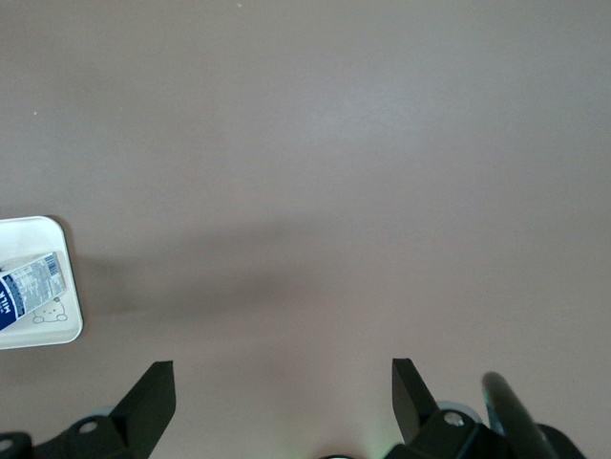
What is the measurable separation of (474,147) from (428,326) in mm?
305

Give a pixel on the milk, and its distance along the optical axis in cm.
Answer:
(28, 292), 53.5 cm

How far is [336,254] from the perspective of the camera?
0.611 m

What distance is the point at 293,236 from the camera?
606 millimetres

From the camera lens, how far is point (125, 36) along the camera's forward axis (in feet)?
1.812

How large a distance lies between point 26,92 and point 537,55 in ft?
2.576

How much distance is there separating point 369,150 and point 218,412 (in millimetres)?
529

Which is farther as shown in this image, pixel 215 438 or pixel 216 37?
pixel 215 438

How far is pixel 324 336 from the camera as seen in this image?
25.03 inches

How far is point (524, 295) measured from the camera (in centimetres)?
62.2

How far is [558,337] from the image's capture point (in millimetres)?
635

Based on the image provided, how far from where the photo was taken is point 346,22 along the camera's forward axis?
548 millimetres

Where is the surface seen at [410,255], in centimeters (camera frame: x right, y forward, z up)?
(17.0, 61.1, -4.1)

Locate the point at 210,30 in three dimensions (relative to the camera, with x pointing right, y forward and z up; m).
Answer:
(-0.146, 0.550, 0.301)

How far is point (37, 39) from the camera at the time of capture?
21.80 inches

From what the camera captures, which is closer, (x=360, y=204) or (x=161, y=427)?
(x=161, y=427)

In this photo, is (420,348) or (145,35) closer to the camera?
(145,35)

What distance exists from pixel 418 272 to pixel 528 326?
219 mm
